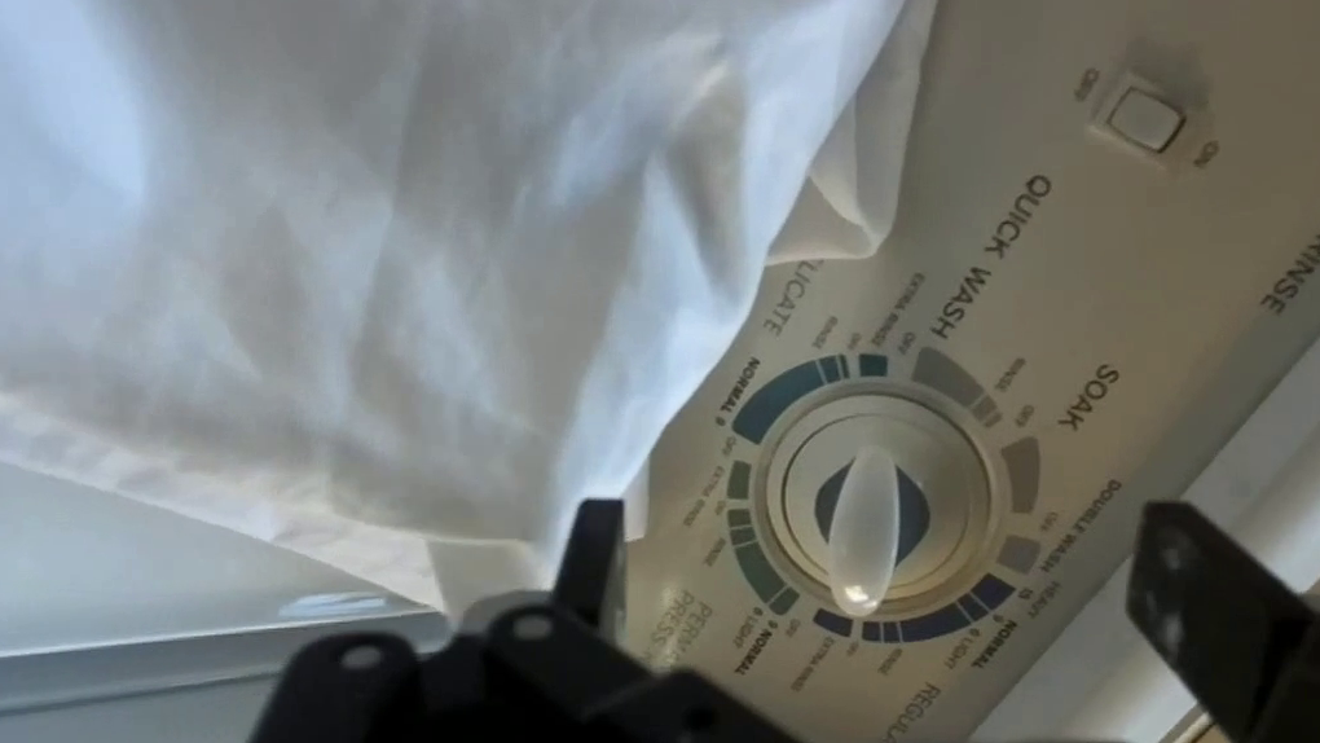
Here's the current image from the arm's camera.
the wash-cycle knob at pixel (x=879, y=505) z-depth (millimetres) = 249
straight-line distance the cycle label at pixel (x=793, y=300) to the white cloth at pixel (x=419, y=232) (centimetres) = 12.8
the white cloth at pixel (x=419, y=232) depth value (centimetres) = 15.6
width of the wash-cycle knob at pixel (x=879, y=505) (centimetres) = 6.4
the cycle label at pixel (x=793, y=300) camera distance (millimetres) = 262
